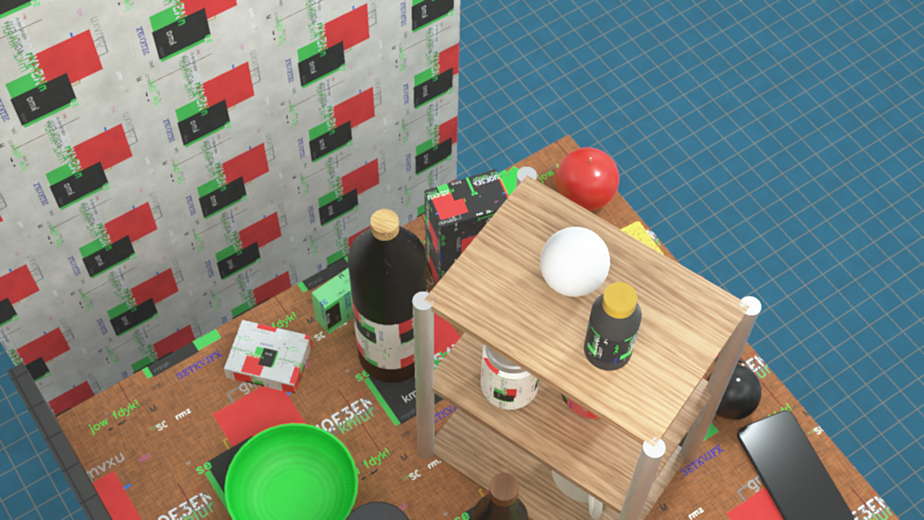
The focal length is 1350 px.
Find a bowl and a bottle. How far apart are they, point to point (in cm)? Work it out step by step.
Bowl: at (291, 476), depth ~ 161.7 cm
Bottle: at (613, 327), depth ~ 120.8 cm
Gap across the image ~ 39.3 cm
Depth gap = 161.7 - 120.8 = 40.9 cm
Straight-line distance = sqrt(gap across the image**2 + depth gap**2) = sqrt(39.3**2 + 40.9**2) = 56.7 cm
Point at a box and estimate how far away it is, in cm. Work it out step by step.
Position in the image: (268, 357)
Edges: (231, 348), (305, 365)
Apparent size = sqrt((305 - 231)**2 + (365 - 348)**2) = 76 px
True size ~ 9.4 cm
Depth = focal length * true size / apparent size = 1350 * 9.4 / 76 = 167.0 cm
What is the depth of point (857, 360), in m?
2.46
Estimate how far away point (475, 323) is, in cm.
129.8
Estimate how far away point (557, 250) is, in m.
1.27
